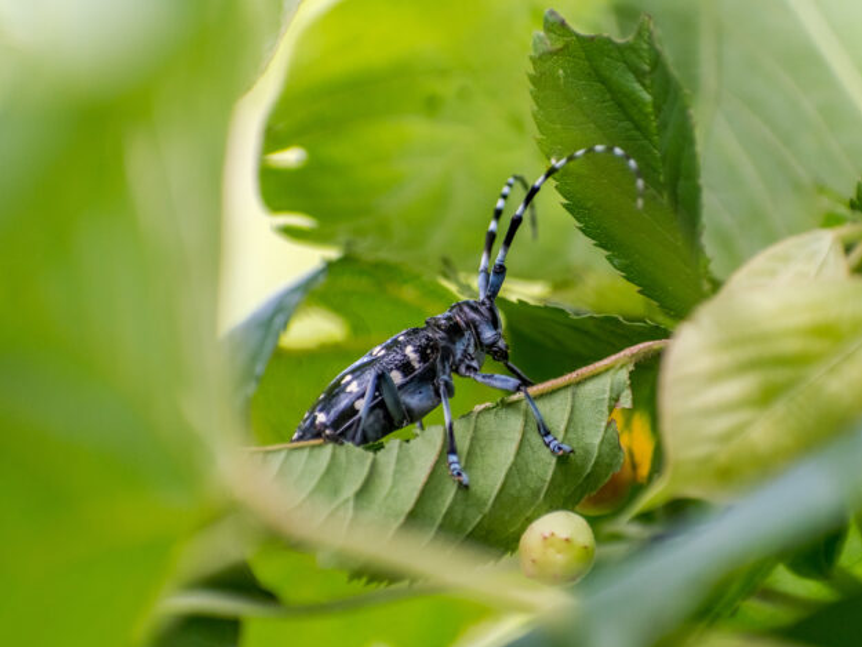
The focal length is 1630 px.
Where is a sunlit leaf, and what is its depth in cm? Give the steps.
Position in the image: (639, 127)
Edge pixels: (553, 11), (686, 312)
Span in pixels = √((686 - 553)² + (312 - 11)²) = 329 px
Real span ≈ 4.3 cm
Distance from the camera = focal length · real span / span in pixels = 1630 · 4.3 / 329 = 21.3 cm
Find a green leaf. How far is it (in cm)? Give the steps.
Position in the image: (484, 458)
Edge pixels: (264, 480), (617, 439)
Span in pixels = √((617 - 264)² + (480 - 439)²) = 355 px
Real span ≈ 4.7 cm
Distance from the camera = focal length · real span / span in pixels = 1630 · 4.7 / 355 = 21.6 cm
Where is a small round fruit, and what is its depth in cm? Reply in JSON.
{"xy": [557, 548], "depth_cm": 20.4}
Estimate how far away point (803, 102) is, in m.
0.308
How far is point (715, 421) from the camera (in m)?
0.178
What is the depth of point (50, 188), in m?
0.163
